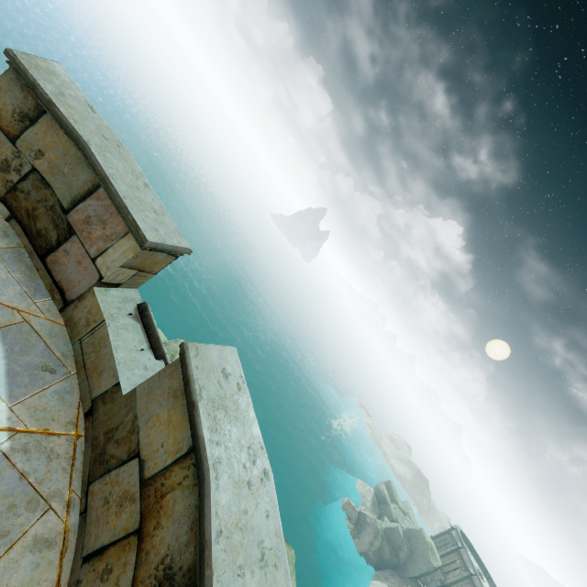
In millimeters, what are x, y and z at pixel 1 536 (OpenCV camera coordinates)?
(-2028, 1684, 2037)

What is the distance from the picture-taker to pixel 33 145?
327 cm

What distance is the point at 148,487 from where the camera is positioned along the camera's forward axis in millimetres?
2254

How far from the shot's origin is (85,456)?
9.00 ft

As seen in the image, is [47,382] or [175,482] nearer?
[175,482]

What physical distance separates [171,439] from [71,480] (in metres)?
1.09

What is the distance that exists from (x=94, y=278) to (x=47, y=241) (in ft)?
2.54

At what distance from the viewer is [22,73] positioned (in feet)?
9.92

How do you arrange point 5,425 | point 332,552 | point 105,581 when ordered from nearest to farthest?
point 105,581, point 5,425, point 332,552

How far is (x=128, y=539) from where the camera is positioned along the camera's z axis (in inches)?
83.2

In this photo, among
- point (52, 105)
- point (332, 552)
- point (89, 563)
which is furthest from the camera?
point (332, 552)

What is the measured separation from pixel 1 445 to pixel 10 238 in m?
2.36

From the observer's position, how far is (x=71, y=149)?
3.27 m

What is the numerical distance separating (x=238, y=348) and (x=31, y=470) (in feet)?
176

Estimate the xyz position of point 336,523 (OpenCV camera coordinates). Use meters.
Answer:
(5.96, 32.12, 41.03)

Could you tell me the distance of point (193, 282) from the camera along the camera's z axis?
66875mm

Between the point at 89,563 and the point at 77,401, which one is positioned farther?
the point at 77,401

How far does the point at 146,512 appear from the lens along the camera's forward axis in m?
2.17

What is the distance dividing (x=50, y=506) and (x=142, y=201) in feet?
9.81

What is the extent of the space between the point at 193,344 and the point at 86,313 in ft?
5.05

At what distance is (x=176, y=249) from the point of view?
3.48 metres

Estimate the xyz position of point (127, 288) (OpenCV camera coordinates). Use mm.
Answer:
(-2111, -64, 3723)

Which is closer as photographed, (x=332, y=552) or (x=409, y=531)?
(x=332, y=552)
